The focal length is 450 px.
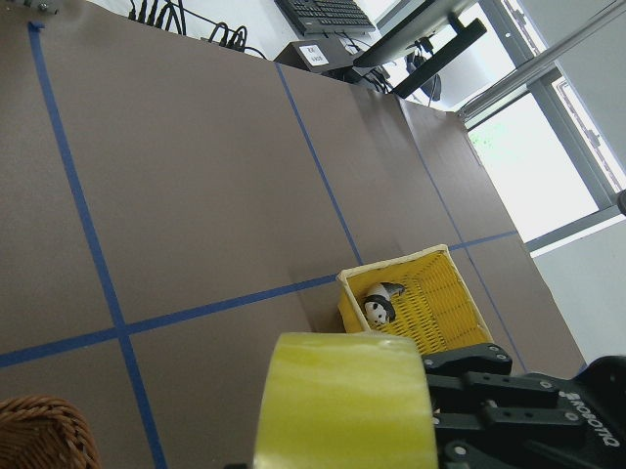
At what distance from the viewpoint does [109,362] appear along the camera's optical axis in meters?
0.396

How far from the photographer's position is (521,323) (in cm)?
104.9

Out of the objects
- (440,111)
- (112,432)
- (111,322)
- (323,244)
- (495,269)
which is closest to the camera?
(112,432)

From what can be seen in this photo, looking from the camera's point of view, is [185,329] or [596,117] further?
[596,117]

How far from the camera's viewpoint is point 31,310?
37.3cm

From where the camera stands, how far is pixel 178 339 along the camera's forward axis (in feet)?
1.478

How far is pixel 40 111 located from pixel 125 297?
0.207 metres

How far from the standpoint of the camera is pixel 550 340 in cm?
112.3

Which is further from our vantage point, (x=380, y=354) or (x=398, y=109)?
(x=398, y=109)

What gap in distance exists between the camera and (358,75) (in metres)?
1.102

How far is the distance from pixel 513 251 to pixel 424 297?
566mm

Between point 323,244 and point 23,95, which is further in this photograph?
point 323,244

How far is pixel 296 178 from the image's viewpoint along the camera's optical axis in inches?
27.46

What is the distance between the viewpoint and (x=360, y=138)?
0.897 m

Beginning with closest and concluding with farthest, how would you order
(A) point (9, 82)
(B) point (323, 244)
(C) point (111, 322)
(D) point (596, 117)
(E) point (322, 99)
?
(C) point (111, 322) → (A) point (9, 82) → (B) point (323, 244) → (E) point (322, 99) → (D) point (596, 117)

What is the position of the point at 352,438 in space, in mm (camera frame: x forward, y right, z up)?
(137, 12, -61)

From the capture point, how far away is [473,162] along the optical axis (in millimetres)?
1308

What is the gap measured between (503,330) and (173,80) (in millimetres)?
803

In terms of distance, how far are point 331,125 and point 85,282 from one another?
55.1 centimetres

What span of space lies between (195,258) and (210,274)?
0.97 inches

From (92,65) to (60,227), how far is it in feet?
0.707

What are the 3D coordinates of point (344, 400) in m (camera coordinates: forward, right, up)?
(0.147, 0.010, -0.053)

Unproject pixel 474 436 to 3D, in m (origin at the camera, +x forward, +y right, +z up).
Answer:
(0.173, 0.062, -0.076)
